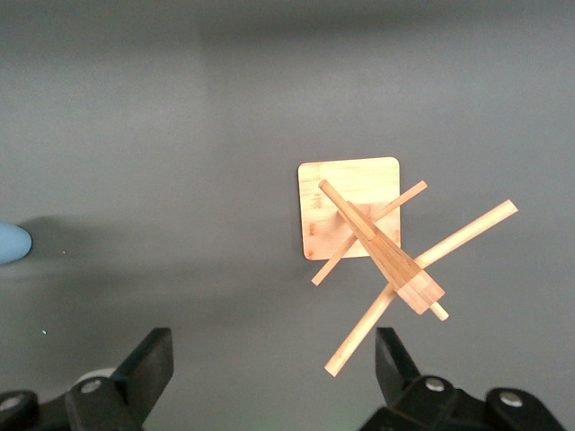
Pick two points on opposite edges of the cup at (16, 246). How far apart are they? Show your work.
Real span ≈ 5.9 cm
Edge pixels: (16, 224), (16, 260)
Apparent span = 260 - 224 = 36 px
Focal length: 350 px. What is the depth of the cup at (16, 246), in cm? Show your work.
Distance from the camera = focal length * real span / apparent span = 350 * 5.9 / 36 = 57.4 cm
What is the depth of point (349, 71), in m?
0.536
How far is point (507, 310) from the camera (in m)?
0.608
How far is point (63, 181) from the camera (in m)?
0.567
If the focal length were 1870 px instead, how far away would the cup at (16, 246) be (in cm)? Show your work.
Distance from the camera = focal length * real span / apparent span = 1870 * 5.9 / 36 = 306.5 cm
